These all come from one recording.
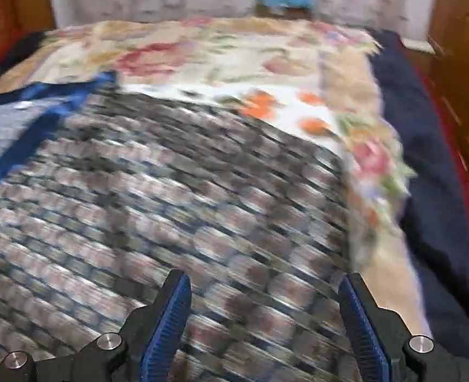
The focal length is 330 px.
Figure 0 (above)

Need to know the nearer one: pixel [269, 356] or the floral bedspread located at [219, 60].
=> pixel [269, 356]
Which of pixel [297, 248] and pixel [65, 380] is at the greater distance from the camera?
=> pixel [297, 248]
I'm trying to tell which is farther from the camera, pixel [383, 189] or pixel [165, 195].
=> pixel [383, 189]
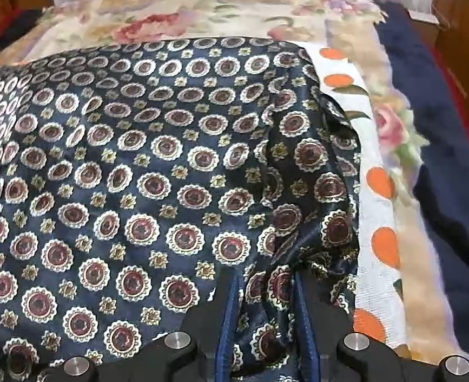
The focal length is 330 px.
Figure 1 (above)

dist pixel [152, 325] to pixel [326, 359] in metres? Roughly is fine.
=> 0.07 m
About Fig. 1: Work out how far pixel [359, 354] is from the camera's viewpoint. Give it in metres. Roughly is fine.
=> 0.07 m
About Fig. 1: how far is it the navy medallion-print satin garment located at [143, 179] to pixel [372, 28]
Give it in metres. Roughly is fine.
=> 1.00 m
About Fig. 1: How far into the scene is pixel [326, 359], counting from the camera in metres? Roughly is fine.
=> 0.07 m
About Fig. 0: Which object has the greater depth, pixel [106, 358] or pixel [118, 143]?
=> pixel [118, 143]
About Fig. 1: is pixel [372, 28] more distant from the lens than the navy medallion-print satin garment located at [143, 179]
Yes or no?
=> yes
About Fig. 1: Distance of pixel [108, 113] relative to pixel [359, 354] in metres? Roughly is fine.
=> 0.17 m
